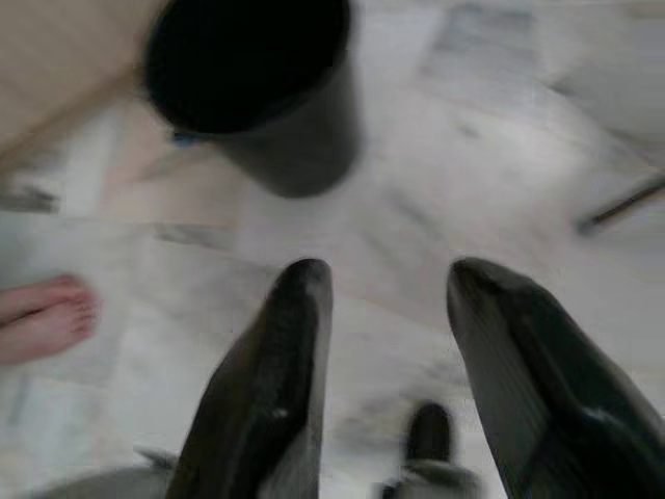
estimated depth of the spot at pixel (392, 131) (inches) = 28.7
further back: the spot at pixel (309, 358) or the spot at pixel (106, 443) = spot at pixel (106, 443)
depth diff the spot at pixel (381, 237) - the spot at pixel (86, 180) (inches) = -5.9
